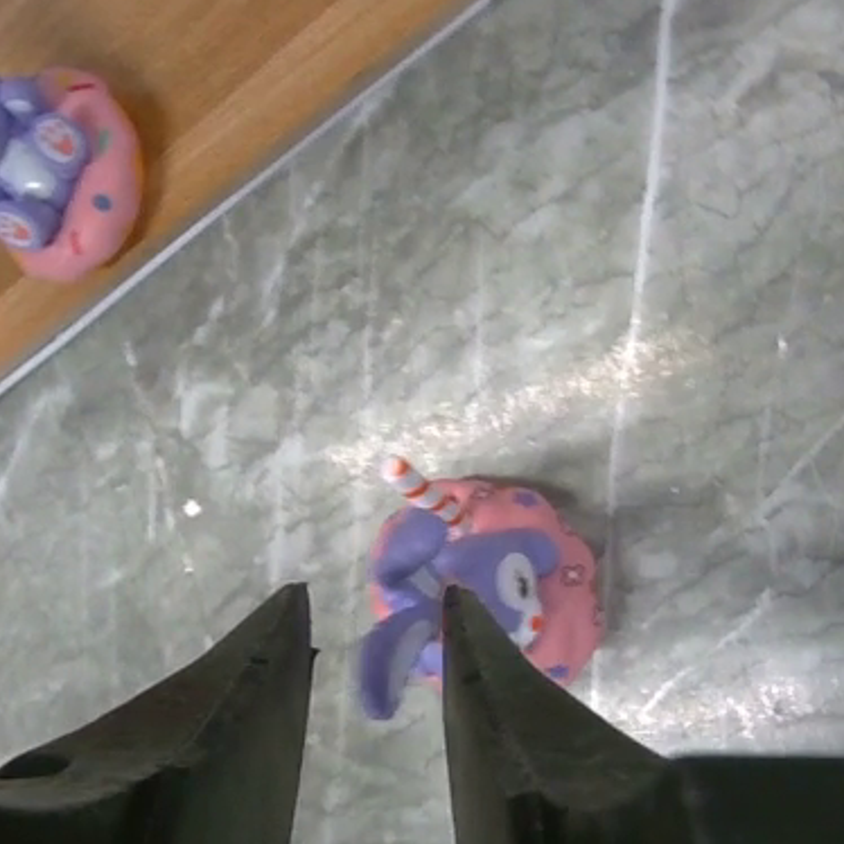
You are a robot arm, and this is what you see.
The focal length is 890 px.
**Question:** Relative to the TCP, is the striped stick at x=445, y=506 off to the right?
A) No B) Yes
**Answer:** B) Yes

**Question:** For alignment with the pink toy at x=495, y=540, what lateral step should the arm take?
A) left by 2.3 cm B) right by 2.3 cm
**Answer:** B) right by 2.3 cm

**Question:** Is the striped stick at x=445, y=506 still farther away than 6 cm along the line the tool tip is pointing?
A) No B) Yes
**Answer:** A) No

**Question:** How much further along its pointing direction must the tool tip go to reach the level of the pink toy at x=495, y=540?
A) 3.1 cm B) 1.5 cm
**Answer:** A) 3.1 cm

